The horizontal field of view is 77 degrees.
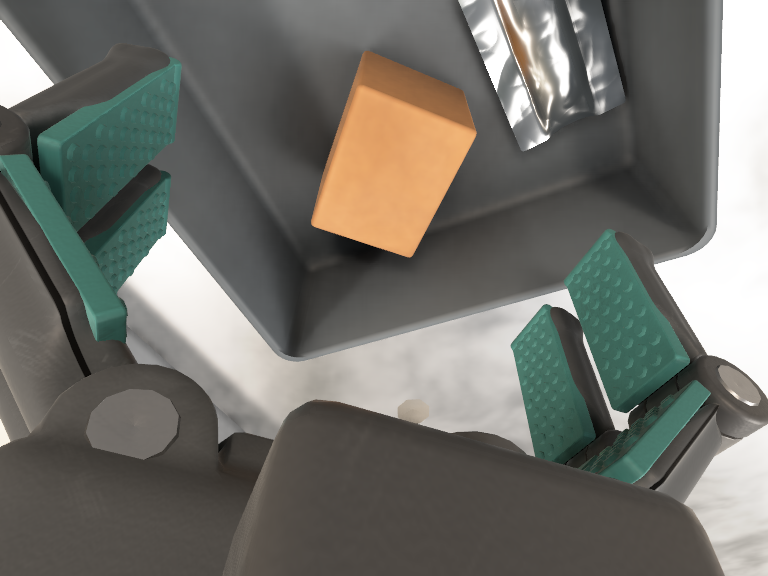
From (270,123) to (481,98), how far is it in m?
0.092

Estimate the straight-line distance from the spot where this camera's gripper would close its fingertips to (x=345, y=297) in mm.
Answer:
103

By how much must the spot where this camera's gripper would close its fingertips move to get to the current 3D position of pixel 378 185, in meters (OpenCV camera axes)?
(0.000, -0.022, 0.048)

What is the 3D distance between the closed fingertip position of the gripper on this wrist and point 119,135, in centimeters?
6.6

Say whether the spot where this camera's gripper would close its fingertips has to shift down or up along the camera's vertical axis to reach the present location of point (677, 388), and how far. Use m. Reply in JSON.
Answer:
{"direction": "down", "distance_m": 0.037}

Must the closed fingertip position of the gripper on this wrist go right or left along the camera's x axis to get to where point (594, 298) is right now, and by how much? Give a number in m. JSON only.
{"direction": "right", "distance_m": 0.056}

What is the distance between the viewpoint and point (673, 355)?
0.316 feet

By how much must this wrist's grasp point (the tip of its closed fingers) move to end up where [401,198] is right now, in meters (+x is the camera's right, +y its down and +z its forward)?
(0.008, -0.018, 0.051)

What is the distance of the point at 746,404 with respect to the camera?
0.296 feet

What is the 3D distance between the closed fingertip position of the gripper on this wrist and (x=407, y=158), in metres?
0.052

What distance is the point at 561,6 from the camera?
0.176 meters

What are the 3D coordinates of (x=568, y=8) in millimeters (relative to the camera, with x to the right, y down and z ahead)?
(68, -103, 178)

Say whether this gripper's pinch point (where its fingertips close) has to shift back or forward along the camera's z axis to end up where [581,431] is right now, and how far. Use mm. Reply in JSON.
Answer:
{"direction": "back", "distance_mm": 20}

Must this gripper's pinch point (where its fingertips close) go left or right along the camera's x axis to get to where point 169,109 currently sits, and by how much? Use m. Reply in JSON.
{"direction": "left", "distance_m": 0.047}

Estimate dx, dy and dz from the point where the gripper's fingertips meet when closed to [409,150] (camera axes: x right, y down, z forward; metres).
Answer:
(0.011, -0.033, 0.038)

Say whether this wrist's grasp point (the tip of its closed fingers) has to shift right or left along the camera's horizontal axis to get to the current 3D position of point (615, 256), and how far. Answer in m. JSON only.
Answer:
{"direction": "right", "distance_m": 0.061}

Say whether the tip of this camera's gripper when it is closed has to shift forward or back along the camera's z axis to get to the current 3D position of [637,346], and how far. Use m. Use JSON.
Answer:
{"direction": "back", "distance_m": 0.030}

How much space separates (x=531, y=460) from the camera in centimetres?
3.3

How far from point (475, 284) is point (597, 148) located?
86 millimetres

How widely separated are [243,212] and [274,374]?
15.0 cm
